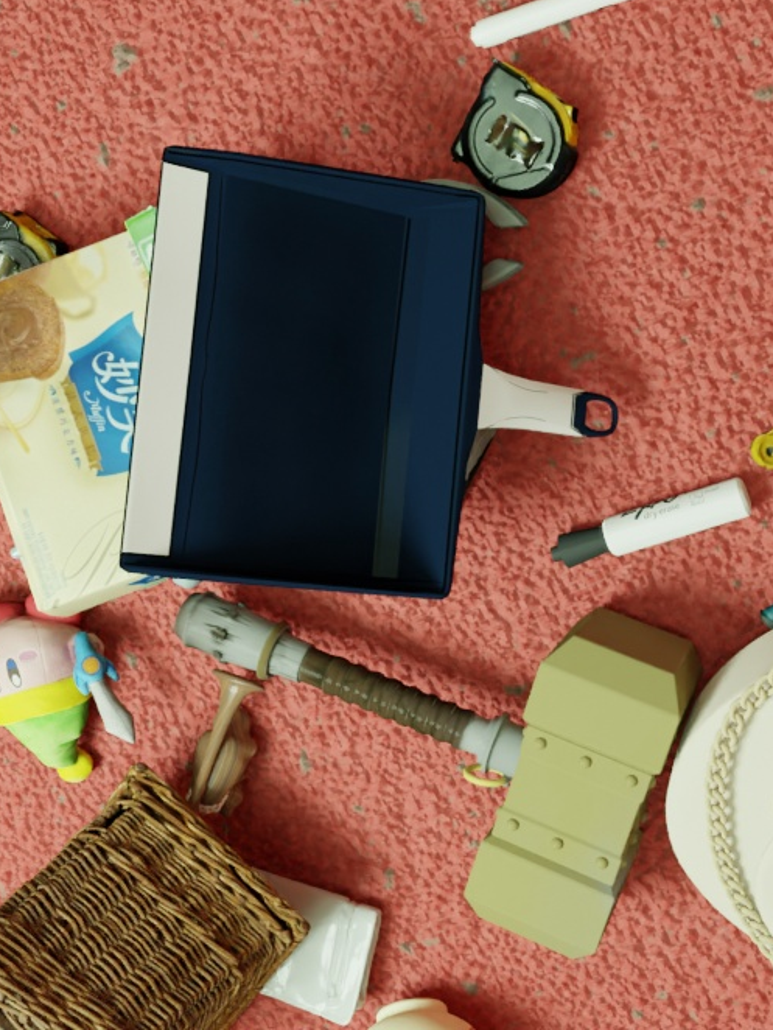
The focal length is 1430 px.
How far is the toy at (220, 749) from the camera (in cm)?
97.2
